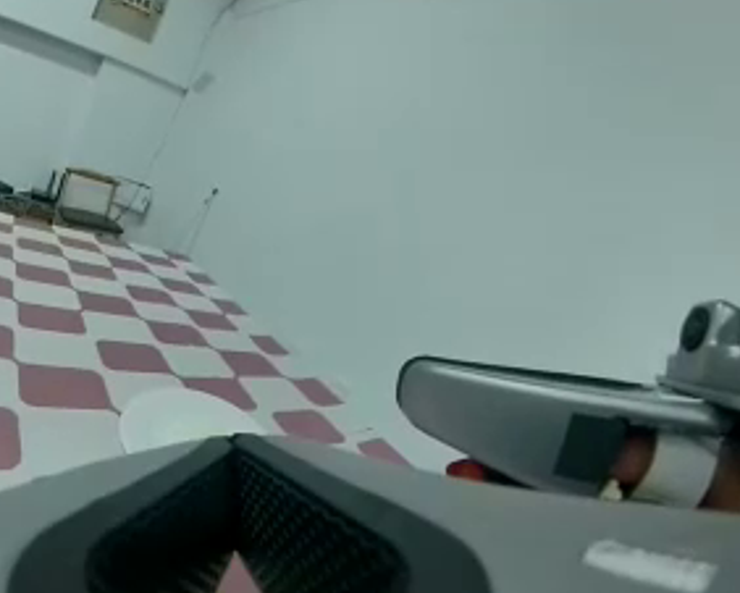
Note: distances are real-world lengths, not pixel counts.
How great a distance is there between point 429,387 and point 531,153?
4.236 ft

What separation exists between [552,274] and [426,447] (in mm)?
649

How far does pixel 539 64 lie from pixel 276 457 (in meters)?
1.507

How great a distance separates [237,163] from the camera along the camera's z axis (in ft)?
6.722

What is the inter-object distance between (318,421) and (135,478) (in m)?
0.430

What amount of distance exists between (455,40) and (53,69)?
92.97 inches

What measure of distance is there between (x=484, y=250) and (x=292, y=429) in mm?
1004

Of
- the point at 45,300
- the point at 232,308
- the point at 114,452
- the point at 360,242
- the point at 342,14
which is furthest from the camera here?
the point at 342,14

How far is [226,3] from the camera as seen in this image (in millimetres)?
2340

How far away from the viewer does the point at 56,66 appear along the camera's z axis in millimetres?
1713

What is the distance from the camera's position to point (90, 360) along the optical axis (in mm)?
349

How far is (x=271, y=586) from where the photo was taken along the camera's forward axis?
0.311ft

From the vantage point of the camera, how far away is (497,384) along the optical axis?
132 millimetres

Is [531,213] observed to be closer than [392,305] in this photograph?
Yes

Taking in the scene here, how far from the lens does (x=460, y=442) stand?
136 mm

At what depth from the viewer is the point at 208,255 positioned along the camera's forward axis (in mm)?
2087

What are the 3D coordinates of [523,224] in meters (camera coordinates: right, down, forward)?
(0.470, -0.207, 1.244)

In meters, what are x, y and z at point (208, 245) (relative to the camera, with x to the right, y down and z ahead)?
(-0.894, -0.285, 2.099)

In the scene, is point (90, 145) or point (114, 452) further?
point (90, 145)

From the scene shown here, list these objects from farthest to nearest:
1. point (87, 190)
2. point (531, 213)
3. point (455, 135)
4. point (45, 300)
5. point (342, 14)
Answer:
point (87, 190) > point (342, 14) > point (455, 135) > point (531, 213) > point (45, 300)

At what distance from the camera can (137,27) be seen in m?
1.953

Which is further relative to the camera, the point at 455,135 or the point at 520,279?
the point at 455,135

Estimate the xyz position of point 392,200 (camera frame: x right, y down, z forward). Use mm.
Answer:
(92, -352, 1499)
